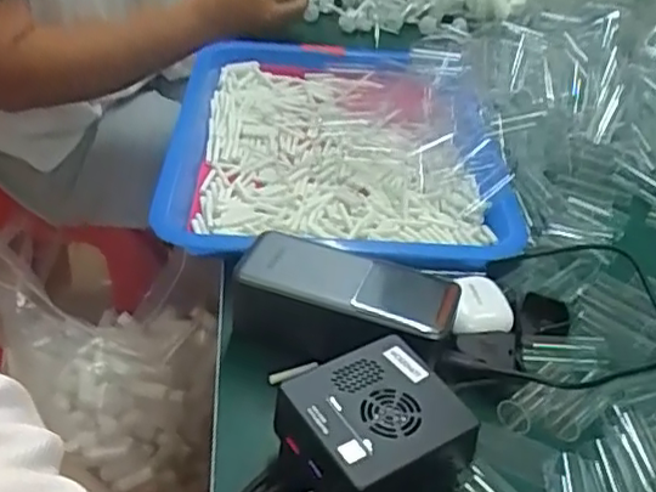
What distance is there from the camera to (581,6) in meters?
0.813

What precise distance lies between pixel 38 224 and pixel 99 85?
0.894 ft

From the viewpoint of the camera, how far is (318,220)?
525 mm

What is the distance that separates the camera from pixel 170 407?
85.9 cm

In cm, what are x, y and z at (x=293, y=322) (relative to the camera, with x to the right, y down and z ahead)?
(-2.2, 4.8, 45.5)

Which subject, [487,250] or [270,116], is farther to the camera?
[270,116]

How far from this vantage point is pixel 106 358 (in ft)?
2.796

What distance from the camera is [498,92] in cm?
64.4

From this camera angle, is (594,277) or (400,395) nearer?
(400,395)

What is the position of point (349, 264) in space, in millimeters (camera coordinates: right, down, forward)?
(13, 11, 449)

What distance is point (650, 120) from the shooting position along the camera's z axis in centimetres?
66.4

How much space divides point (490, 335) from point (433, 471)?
0.388 feet

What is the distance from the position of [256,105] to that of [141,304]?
16.79 inches

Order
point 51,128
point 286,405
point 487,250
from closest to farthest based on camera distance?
point 286,405 < point 487,250 < point 51,128

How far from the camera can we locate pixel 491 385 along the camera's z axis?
409mm

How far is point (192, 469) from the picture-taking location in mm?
866

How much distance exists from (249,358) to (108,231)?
59.3cm

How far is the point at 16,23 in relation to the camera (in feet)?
2.469

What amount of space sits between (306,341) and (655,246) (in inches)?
12.44

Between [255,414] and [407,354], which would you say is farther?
[255,414]

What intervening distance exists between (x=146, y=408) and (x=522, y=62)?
0.561 meters

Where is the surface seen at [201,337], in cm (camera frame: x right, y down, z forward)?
(-17.6, 12.7, 100.7)

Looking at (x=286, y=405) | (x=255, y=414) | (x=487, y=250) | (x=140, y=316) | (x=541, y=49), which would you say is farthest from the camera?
(x=140, y=316)
